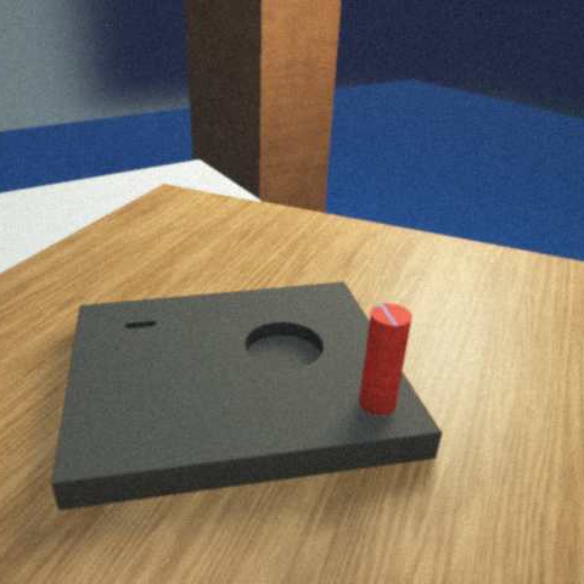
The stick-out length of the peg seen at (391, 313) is 5.4 centimetres.
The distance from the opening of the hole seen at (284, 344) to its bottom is 1.0 centimetres.
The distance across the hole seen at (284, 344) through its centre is 4.6 centimetres.
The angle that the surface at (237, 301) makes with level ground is 0 deg.
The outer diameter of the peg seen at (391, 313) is 1.9 centimetres.
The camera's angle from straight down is 59 deg.
